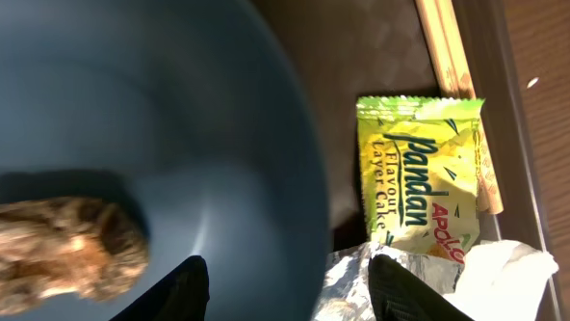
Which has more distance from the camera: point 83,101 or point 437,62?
point 437,62
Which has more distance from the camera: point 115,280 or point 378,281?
point 115,280
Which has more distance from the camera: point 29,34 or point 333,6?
point 333,6
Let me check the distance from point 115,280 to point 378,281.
9.8 cm
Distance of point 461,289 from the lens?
12.1 cm
